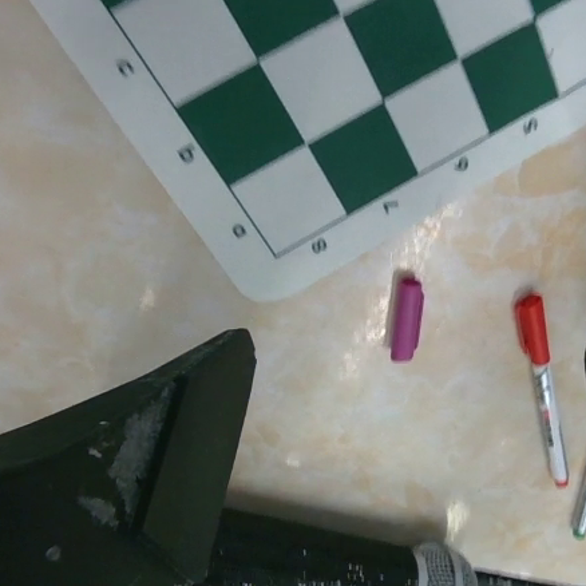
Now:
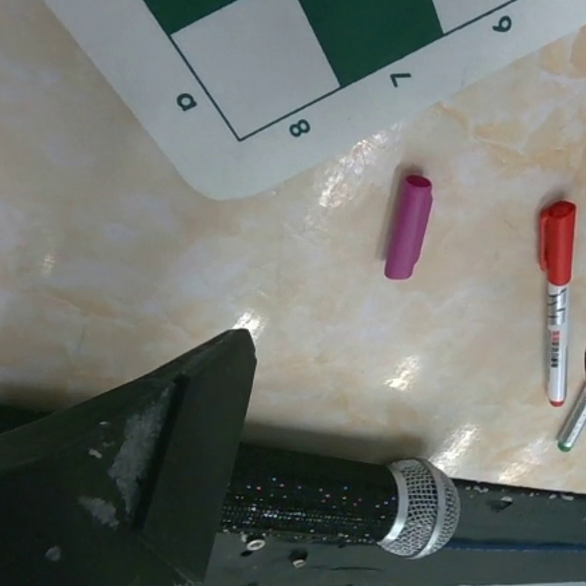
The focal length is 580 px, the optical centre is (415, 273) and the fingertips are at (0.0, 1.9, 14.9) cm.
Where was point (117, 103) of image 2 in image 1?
[192, 234]
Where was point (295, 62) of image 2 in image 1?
[314, 200]
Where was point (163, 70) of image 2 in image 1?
[225, 210]
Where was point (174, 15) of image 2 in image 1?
[233, 174]
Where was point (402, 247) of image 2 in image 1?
[403, 334]
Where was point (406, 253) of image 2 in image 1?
[406, 339]
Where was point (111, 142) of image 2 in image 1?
[186, 262]
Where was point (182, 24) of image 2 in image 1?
[237, 179]
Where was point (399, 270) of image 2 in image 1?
[402, 354]
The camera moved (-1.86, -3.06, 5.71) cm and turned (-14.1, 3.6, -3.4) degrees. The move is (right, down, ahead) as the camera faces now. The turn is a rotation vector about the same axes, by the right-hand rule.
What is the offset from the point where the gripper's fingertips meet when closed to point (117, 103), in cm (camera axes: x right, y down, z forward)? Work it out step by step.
In image 1: (192, 234)
Lens distortion: small
Corrected for the turn = (192, 234) rotated by (14.1, -3.6, 3.4) degrees = (143, 66)
Shift in y = 66 - 103 = -37 px
Pixels from centre = 66 - 273 = -207 px
Depth = (focal length * move down - pixels from centre * move ahead) / shift = (580 * (-3.06) - (-207) * 5.71) / (-37) = (-1774.8 - (-1181.97)) / (-37) = -592.83 / (-37) = 16.0 cm
Right of the camera = (x - centre x) * depth / focal length = (117 - 415) * 16.0 / 580 = -8.2 cm
Down from the camera = (y - centre y) * depth / focal length = (103 - 273) * 16.0 / 580 = -4.7 cm
Offset = (right, down, depth) - fingertips = (-8.2, -4.7, 16.0) - (0.0, 1.9, 14.9) = (-8.2, -6.6, 1.1) cm
If I closed now, would that point be between the fingertips? no
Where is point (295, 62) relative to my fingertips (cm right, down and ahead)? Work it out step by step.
In image 1: (314, 200)
Lens distortion: small
Corrected for the turn = (314, 200) rotated by (14.1, -3.6, 3.4) degrees = (277, 37)
Shift in y = 37 - 62 = -25 px
Pixels from centre = 37 - 273 = -236 px
Depth = (focal length * move down - pixels from centre * move ahead) / shift = (580 * (-3.06) - (-236) * 5.71) / (-25) = (-1774.8 - (-1347.56)) / (-25) = -427.24 / (-25) = 17.1 cm
Right of the camera = (x - centre x) * depth / focal length = (295 - 415) * 17.1 / 580 = -3.5 cm
Down from the camera = (y - centre y) * depth / focal length = (62 - 273) * 17.1 / 580 = -6.2 cm
Offset = (right, down, depth) - fingertips = (-3.5, -6.2, 17.1) - (0.0, 1.9, 14.9) = (-3.5, -8.1, 2.2) cm
If I closed now, would that point be between the fingertips? no
